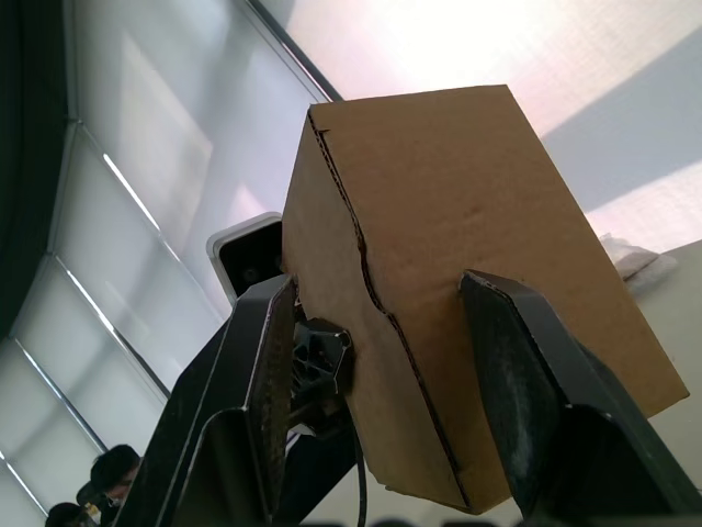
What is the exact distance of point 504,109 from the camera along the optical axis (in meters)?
0.12

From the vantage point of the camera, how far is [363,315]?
11.0cm

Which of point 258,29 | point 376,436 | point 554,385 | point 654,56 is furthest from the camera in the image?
point 258,29

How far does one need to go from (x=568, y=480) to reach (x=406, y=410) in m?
0.04

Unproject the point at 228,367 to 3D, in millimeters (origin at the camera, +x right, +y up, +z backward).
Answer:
(-19, -16, -65)

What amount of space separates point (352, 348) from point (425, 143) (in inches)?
2.38

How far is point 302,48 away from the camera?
1.00 m

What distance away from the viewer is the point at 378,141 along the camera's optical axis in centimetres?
11.2

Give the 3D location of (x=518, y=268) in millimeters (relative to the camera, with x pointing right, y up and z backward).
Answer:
(42, -2, -108)

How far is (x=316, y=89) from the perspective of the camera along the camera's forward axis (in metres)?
1.00

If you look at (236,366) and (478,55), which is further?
(478,55)

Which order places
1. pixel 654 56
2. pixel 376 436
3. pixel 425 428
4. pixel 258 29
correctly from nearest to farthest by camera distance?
pixel 425 428, pixel 376 436, pixel 654 56, pixel 258 29

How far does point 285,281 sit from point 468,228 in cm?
5.0

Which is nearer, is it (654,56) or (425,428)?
(425,428)

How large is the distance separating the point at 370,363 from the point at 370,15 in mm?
950

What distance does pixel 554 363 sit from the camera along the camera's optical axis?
0.06 meters

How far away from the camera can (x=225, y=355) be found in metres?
0.07

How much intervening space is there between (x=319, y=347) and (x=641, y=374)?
8.5 centimetres

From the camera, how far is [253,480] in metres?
0.07

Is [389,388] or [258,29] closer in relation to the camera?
[389,388]

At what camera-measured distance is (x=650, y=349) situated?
103 millimetres

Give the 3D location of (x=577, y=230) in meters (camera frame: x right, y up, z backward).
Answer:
(0.063, 0.009, -0.119)

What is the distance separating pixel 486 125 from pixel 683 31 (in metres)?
0.71
